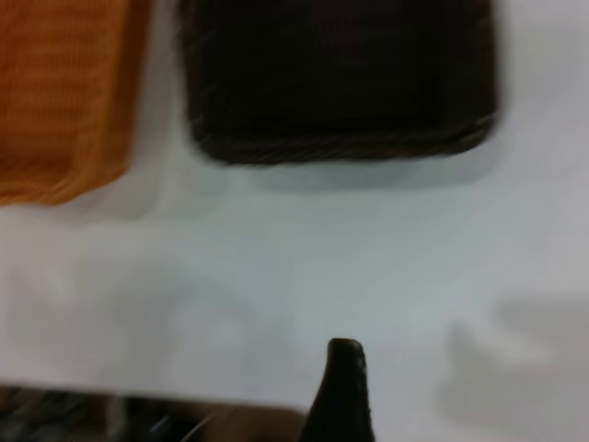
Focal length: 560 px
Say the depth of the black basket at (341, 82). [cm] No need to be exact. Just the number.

44

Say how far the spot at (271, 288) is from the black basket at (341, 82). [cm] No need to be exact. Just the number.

17

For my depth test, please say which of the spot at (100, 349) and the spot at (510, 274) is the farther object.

spot at (100, 349)

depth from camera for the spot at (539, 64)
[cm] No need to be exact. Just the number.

41

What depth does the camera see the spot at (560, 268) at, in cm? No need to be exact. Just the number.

38

